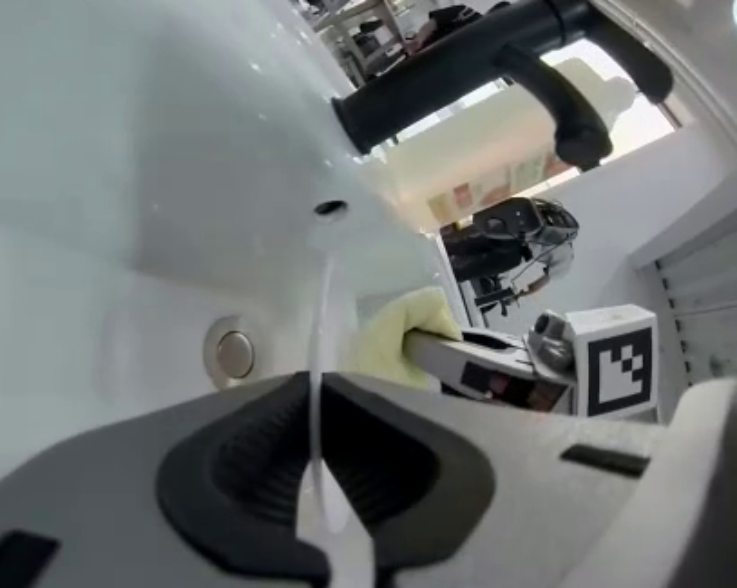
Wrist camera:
[request] Distance of the spot at pixel [346, 199] from the lens in cm?
[reply] 17.1
[request] Now determine: the spot at pixel [140, 26] or the spot at pixel [440, 375], which is farther from the camera?
[reply] spot at pixel [440, 375]
[request] The spot at pixel [303, 42] closer than the spot at pixel [448, 125]?
[reply] Yes
[request] Tell which is farther away: the spot at pixel [430, 73] or the spot at pixel [415, 147].
[reply] spot at pixel [415, 147]
[request] What is the true 3D distance from the spot at pixel [140, 26] to the spot at pixel [430, 73] in cm?
[reply] 15.8
[request] Length of the straight line joining the spot at pixel [415, 147] and the spot at pixel [303, 42] in cm?
[reply] 13.7
